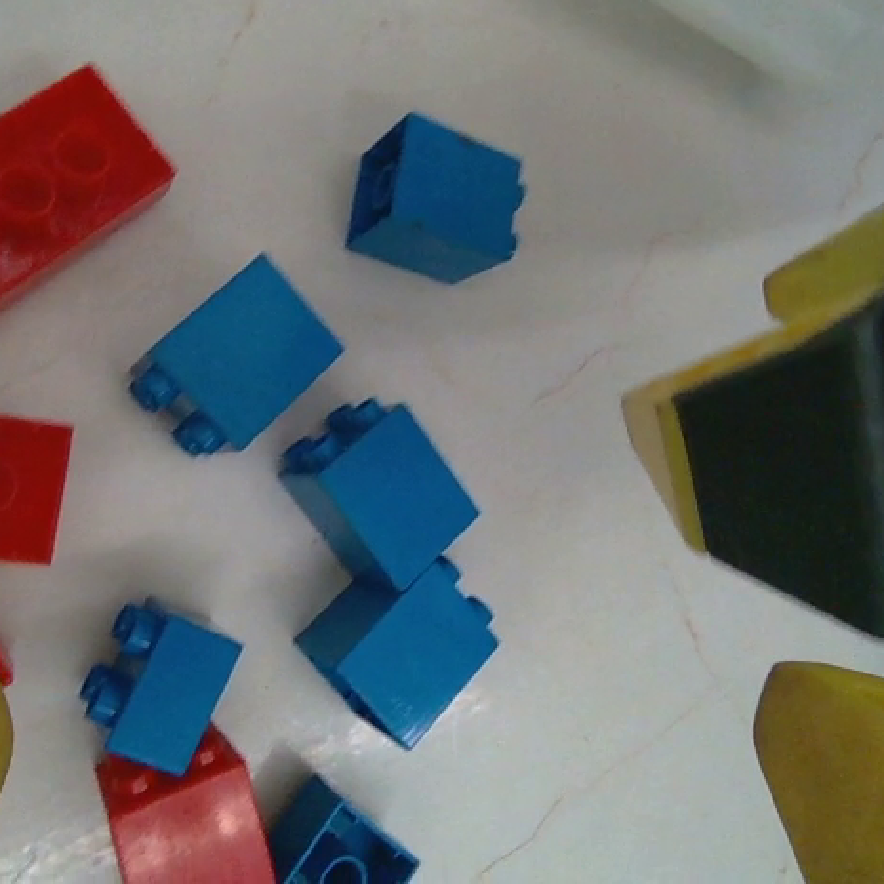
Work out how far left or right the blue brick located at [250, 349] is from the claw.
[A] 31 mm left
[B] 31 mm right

[A] 31 mm left

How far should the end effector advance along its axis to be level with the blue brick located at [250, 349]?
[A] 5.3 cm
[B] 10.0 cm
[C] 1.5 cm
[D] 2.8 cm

[B] 10.0 cm

